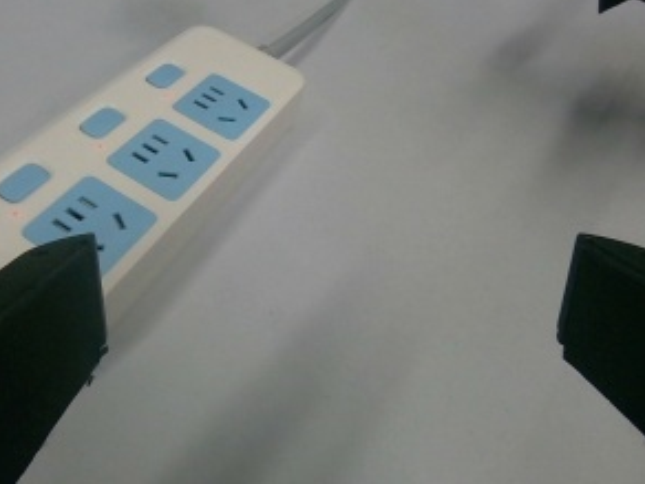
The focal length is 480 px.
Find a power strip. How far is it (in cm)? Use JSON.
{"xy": [127, 173], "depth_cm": 18.9}
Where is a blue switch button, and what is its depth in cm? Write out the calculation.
Pixel: (25, 180)
Edge pixels: (3, 198), (41, 168)
Span in pixels = √((41 − 3)² + (198 − 168)²) = 48 px
Physical span ≈ 1.8 cm
Distance = focal length × physical span / span in pixels = 480 × 1.8 / 48 = 18.0 cm
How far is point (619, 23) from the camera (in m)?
0.42
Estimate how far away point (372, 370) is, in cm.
19.0
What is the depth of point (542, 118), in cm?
31.3
